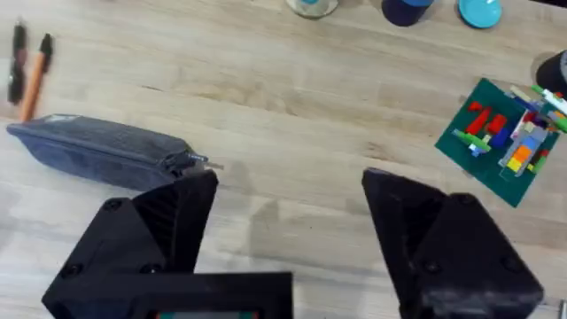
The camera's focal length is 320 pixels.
### From the camera, how far is the bag? Use centimetres. Return JSON.
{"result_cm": 39.5}

### Find the true width of the bag. Use centimetres. Return JSON.
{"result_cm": 8.3}

